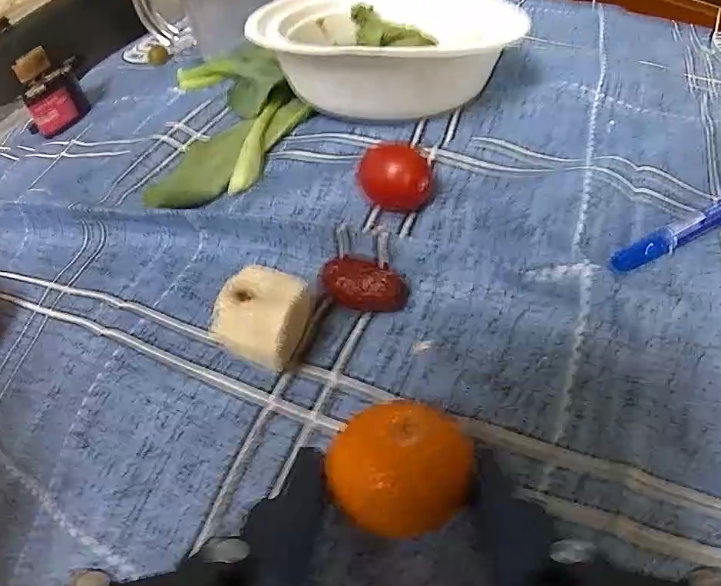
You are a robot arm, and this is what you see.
1. How far back from the lens is the pale cube at pixel 260,316, in cm? Format: JSON
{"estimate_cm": 13}
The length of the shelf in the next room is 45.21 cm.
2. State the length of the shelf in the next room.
The shelf in the next room is 45.21 cm long.
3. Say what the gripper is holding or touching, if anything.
An orange citrus fruit is between the gripper's dark fingers.
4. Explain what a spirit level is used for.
A spirit level is used to check whether a surface is perfectly horizontal or vertical.
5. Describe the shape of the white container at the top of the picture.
An oval bowl
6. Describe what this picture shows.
A dark gripper is at an orange citrus fruit on a blue cloth with white lines, with a tomato, a wrinkled reddish-brown item, a pale block, green leaves, a white bowl, a small bottle and a blue pen-like object beyond it.
